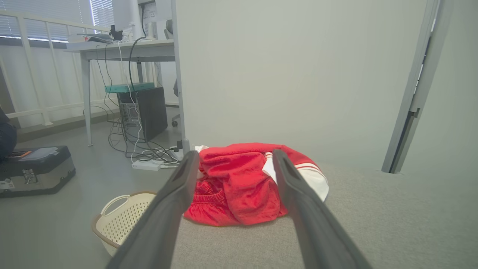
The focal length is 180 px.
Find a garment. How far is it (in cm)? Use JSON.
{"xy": [236, 199], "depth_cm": 28.3}
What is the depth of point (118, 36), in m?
1.29
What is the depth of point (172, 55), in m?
1.01
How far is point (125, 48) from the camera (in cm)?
105.9
